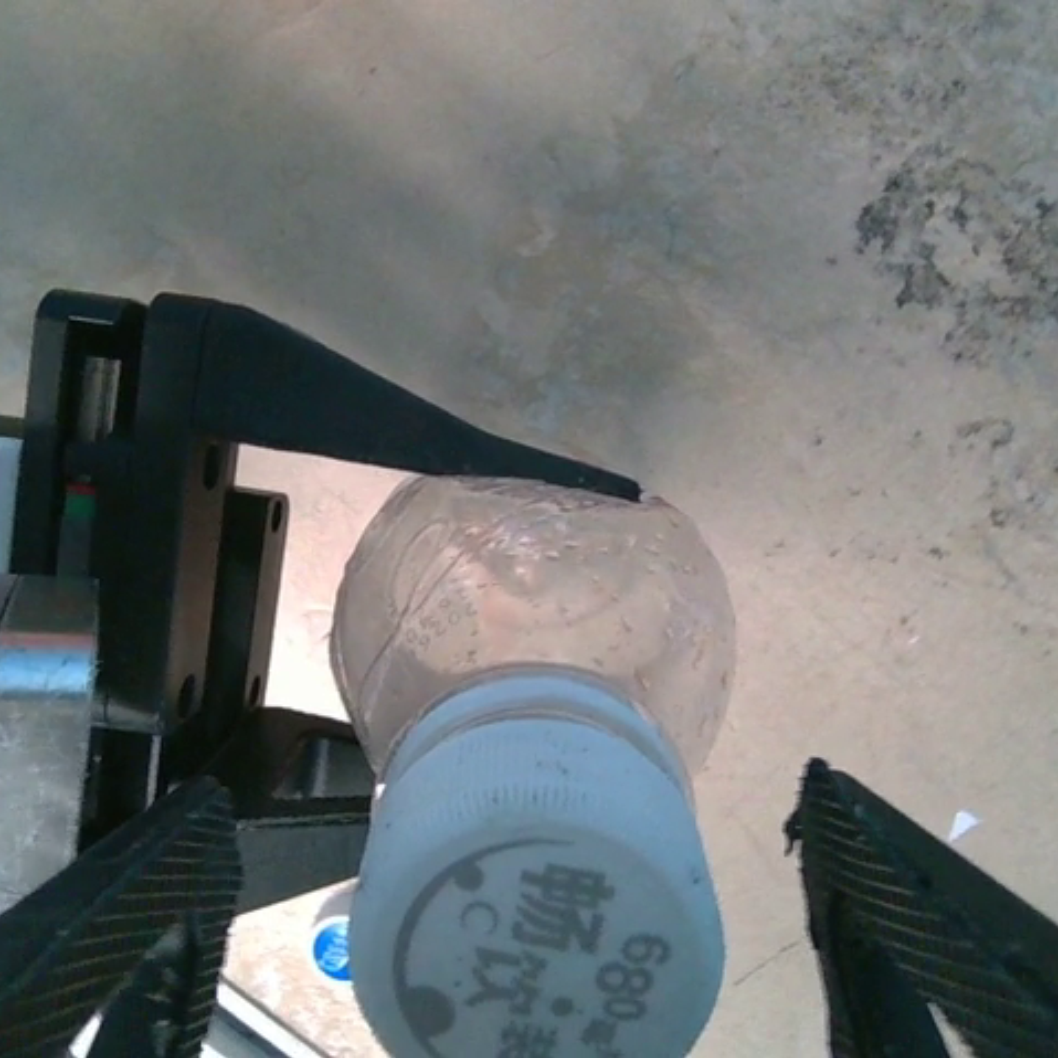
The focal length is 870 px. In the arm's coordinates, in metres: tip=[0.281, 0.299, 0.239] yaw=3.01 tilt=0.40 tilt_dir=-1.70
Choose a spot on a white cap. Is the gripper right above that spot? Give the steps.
White cap: pixel (533, 917)
Spot straight below the gripper: (515, 820)
Gap right in the picture ≈ 0.002 m
Gap up in the picture ≈ 0.006 m (measured in the arm's xy plane; from this camera angle, the point appears below the landing spot)
Picture right, in the arm's axes = (cos(yaw), sin(yaw)) = (cos(3.01), sin(3.01)) = (-0.991, 0.131)
Picture up, in the arm's axes = (-sin(yaw), cos(yaw)) = (-0.131, -0.991)
Move = gap right · picture right + gap up · picture up = 0.002 · (-0.991, 0.131) + 0.006 · (-0.131, -0.991) = (-0.003, -0.006) m
Target = tip + move = (0.281, 0.299) + (-0.003, -0.006) = (0.278, 0.293) m
Length of the move = √((-0.003)² + (-0.006)²) = 0.007 m
Lined up (within 0.02 m)? 0.007 < 0.02, so yes
